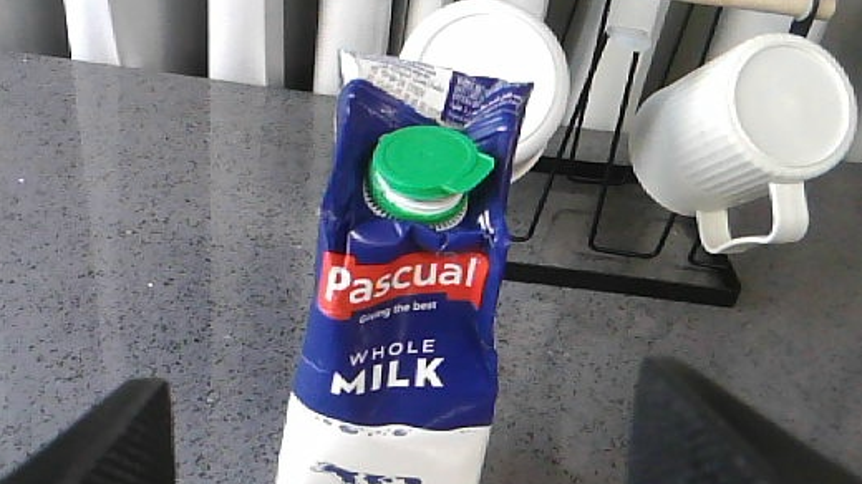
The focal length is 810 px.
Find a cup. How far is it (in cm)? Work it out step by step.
Pixel: (760, 121)
Opposite edges: (706, 65), (803, 233)
Size in the image = √((803 − 706)² + (233 − 65)²) = 194 px
Physical size ≈ 9.7 cm
Distance = focal length × physical size ÷ size in the image = 810 × 9.7 ÷ 194 = 40.5 cm
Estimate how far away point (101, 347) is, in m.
0.415
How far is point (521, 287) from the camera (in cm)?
49.4
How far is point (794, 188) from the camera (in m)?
0.406
